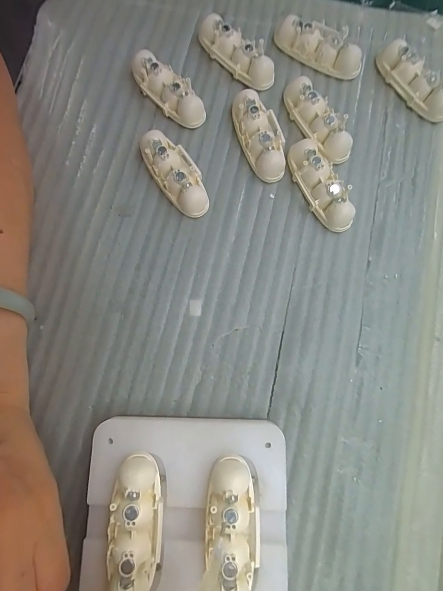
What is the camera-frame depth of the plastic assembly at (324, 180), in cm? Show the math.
Edges: (290, 148), (351, 225)
Physical span across the line of sight ≈ 6.2 cm
Span in pixels = √((351 − 290)² + (225 − 148)²) = 98 px
Focal length ≈ 330 px
Distance from the camera = focal length × physical span ÷ span in pixels = 330 × 6.2 ÷ 98 = 20.9 cm
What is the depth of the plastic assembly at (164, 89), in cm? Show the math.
Edges: (135, 55), (203, 122)
Physical span across the line of sight ≈ 6.5 cm
Span in pixels = √((203 − 135)² + (122 − 55)²) = 95 px
Distance from the camera = focal length × physical span ÷ span in pixels = 330 × 6.5 ÷ 95 = 22.6 cm
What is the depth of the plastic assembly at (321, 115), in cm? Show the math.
Edges: (286, 86), (350, 153)
Physical span across the line of sight ≈ 6.1 cm
Span in pixels = √((350 − 286)² + (153 − 86)²) = 93 px
Distance from the camera = focal length × physical span ÷ span in pixels = 330 × 6.1 ÷ 93 = 21.6 cm
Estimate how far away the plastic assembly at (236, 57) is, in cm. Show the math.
Edges: (198, 30), (274, 76)
Physical span across the line of sight ≈ 6.1 cm
Span in pixels = √((274 − 198)² + (76 − 30)²) = 89 px
Distance from the camera = focal length × physical span ÷ span in pixels = 330 × 6.1 ÷ 89 = 22.6 cm
